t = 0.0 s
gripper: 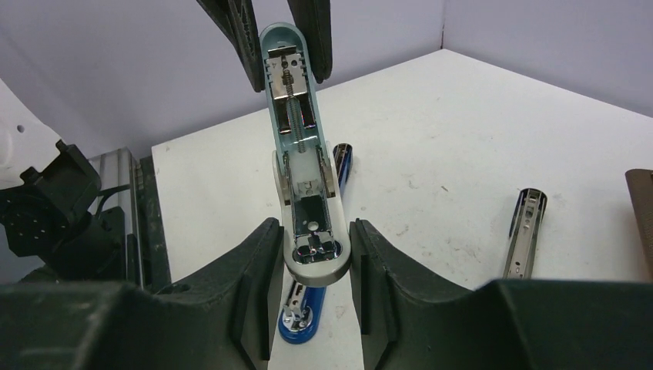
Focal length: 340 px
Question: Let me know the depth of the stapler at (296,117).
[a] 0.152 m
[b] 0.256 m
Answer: a

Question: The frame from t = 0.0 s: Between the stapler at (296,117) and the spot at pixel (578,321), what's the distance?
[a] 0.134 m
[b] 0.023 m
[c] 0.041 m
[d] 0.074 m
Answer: a

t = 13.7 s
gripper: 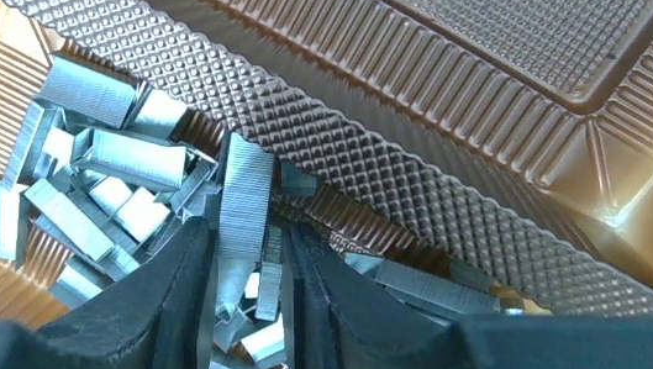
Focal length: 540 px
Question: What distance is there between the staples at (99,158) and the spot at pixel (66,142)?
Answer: 0.010 m

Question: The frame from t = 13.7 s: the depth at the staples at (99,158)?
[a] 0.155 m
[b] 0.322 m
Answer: a

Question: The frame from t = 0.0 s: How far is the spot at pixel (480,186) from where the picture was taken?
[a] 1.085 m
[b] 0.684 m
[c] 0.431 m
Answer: c

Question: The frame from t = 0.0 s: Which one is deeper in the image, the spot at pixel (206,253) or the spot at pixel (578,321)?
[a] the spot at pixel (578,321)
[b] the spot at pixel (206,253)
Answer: b

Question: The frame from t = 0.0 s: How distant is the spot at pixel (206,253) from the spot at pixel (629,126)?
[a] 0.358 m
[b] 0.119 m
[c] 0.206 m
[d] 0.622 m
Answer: d

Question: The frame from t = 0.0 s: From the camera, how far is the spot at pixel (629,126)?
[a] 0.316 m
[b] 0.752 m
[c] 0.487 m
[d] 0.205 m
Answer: c

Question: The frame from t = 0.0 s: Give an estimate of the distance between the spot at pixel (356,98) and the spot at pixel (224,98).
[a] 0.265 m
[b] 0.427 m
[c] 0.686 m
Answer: a

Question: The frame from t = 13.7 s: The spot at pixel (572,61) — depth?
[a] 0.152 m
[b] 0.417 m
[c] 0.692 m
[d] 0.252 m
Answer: a

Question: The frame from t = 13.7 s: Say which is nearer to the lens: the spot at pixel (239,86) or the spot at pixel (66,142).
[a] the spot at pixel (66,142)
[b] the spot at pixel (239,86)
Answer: b

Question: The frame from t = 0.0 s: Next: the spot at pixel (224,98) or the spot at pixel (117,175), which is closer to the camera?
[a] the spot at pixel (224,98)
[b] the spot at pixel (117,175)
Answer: b

